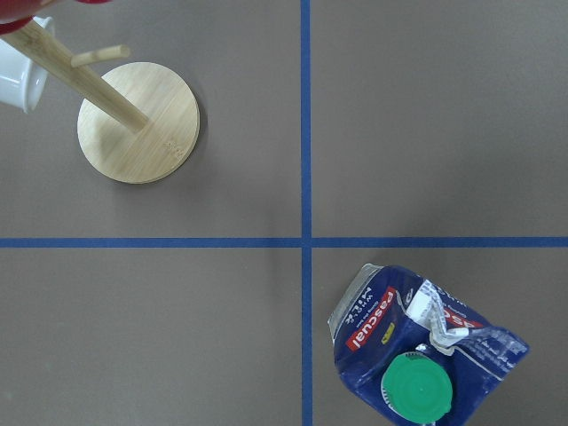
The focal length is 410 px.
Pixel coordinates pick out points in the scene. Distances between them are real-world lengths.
the spot at (363, 185) ↔ the spot at (502, 411) distance: 0.24 meters
distance from camera to the spot at (357, 310): 0.28 meters
the spot at (258, 331) depth estimate: 0.40 meters
dist the spot at (258, 331) to the spot at (225, 97): 0.24 meters
the spot at (548, 193) z distance from camera: 0.39 meters
sensor-to-spot at (502, 411) distance: 0.38 meters
